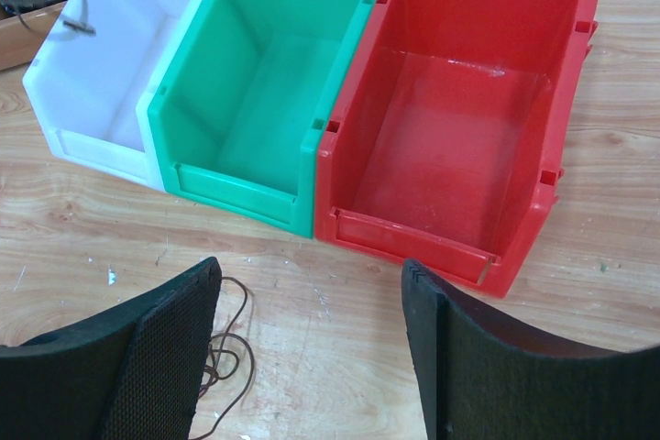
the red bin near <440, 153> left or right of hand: right
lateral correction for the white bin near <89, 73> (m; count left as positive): 0.19
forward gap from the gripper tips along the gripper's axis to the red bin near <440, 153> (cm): 14
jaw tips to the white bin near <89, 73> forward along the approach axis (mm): 221
